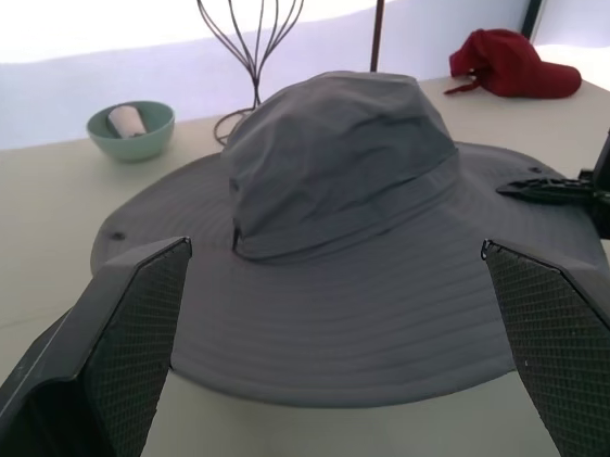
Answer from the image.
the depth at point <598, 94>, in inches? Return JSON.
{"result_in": 31.4}
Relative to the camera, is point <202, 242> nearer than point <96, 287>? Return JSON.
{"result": false}
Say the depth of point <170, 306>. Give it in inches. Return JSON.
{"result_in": 3.5}
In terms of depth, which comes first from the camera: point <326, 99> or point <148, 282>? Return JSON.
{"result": "point <148, 282>"}
